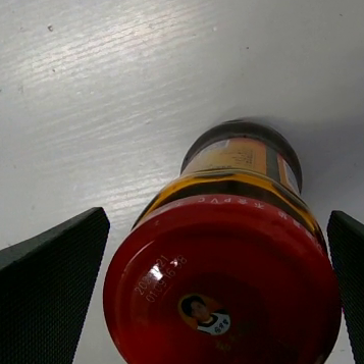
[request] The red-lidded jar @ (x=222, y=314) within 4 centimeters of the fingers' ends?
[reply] No
